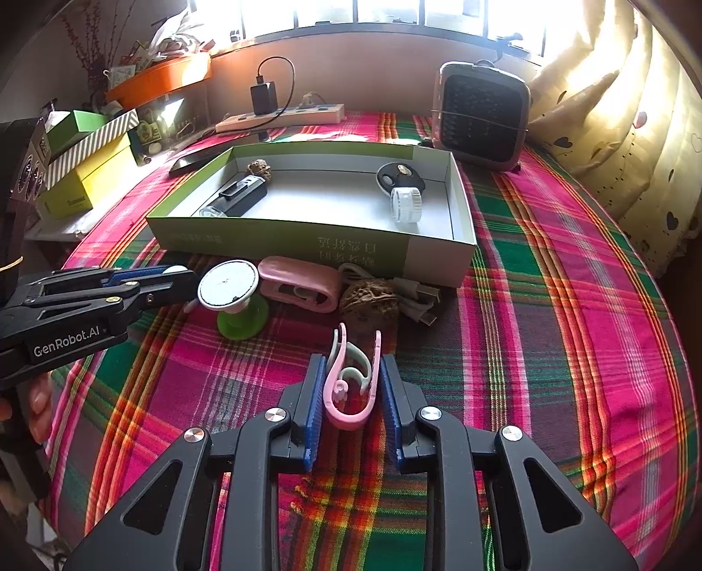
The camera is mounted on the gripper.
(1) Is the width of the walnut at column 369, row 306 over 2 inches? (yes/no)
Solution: no
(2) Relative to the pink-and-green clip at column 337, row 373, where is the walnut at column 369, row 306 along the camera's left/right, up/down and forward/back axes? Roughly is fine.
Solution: right by 1 inch / up by 1 inch / forward by 1 inch
